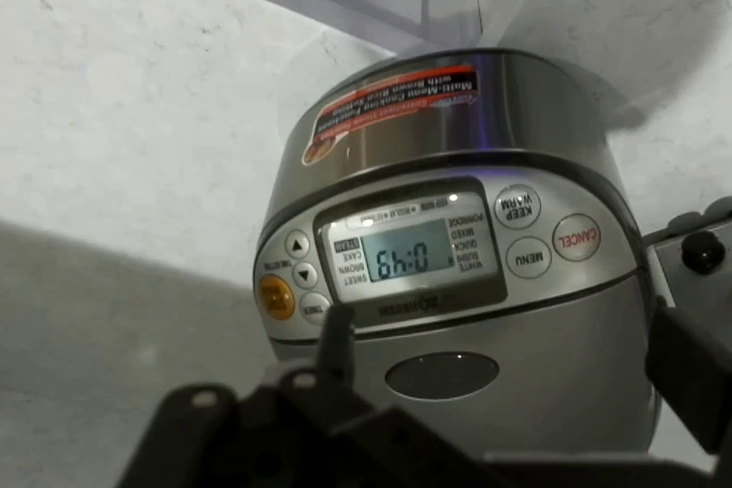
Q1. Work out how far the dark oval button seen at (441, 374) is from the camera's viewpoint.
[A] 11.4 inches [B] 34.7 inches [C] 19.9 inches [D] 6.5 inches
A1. A

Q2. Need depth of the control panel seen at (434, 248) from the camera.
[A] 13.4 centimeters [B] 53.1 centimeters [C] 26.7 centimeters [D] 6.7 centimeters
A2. C

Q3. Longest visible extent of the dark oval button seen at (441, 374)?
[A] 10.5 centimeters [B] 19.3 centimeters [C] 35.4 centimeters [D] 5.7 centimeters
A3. D

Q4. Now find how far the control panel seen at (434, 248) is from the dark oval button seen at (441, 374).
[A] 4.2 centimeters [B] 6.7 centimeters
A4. B

